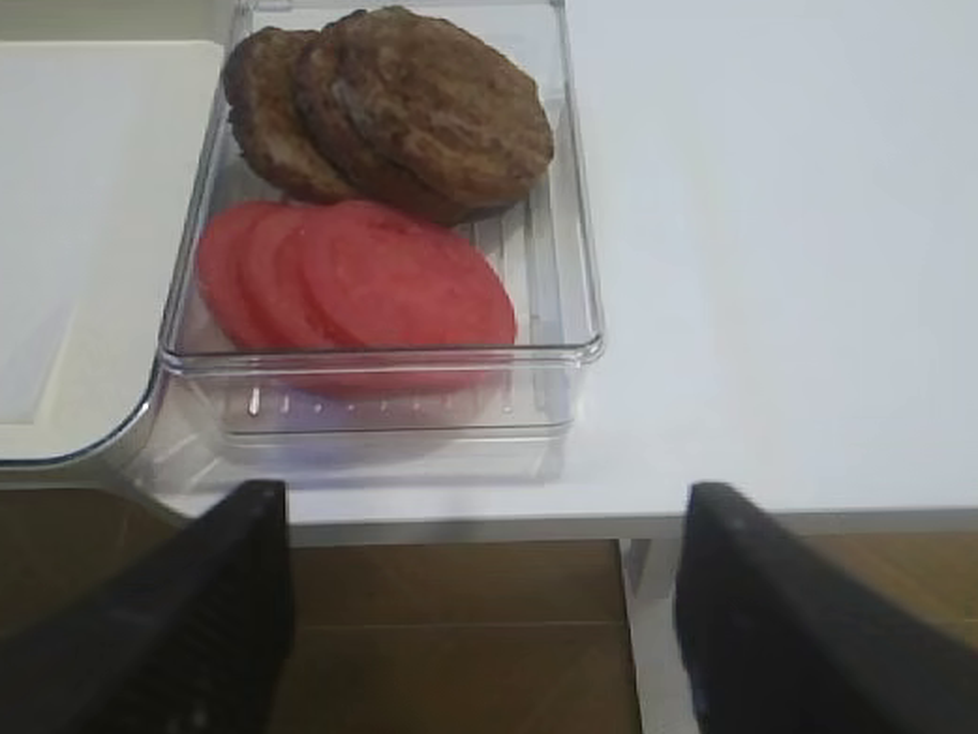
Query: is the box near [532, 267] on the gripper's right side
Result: yes
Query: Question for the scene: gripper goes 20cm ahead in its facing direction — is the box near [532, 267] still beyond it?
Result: yes
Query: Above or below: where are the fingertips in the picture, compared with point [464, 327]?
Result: below
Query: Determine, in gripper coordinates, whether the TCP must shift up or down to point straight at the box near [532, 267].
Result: down
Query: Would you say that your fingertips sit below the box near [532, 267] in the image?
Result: yes
